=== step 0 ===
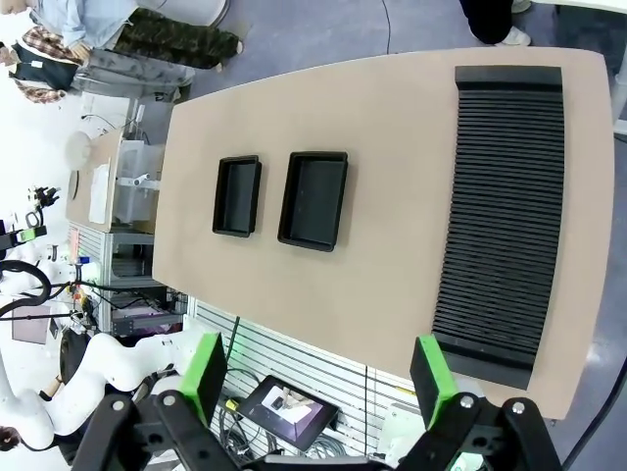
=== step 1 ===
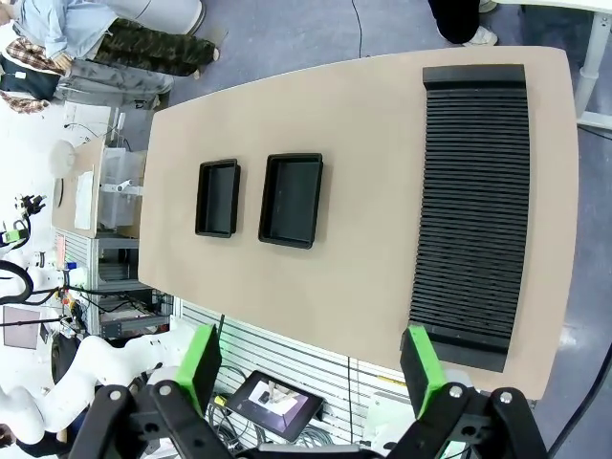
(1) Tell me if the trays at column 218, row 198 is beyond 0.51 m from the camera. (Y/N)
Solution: Y
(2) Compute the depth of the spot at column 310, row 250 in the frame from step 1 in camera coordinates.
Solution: 0.699 m
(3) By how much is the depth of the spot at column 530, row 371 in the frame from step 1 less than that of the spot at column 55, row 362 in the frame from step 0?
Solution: 2.033 m
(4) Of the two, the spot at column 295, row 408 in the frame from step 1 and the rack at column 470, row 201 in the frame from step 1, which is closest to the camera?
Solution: The rack at column 470, row 201 in the frame from step 1
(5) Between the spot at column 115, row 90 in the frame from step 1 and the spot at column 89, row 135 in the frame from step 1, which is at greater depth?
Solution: The spot at column 89, row 135 in the frame from step 1
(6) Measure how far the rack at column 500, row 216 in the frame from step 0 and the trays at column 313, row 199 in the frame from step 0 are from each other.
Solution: 0.369 m
